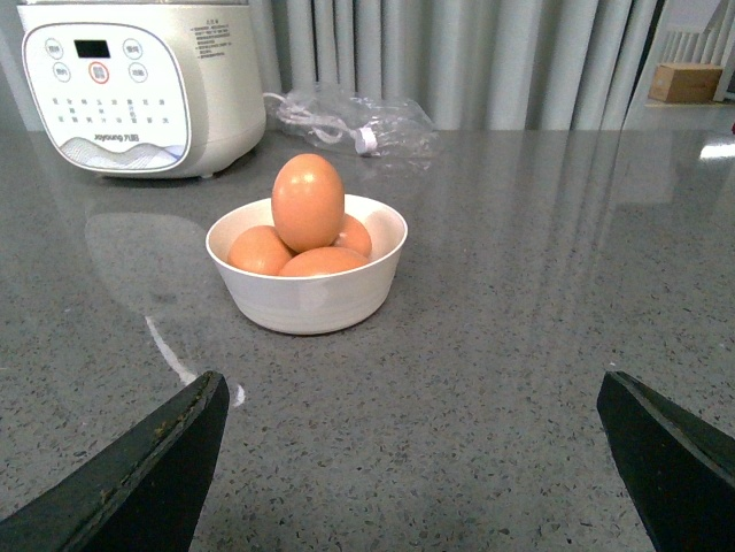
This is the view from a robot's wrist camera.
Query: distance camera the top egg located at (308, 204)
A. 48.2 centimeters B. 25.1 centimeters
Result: B
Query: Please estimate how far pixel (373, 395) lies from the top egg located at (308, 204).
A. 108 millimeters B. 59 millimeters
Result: A
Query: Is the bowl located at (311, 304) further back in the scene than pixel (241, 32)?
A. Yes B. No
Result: B
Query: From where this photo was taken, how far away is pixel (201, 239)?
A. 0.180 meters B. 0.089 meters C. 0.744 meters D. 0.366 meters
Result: D
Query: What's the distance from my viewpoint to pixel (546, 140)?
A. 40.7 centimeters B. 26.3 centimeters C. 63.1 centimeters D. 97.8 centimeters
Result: C
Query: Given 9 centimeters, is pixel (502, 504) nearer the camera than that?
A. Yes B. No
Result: B
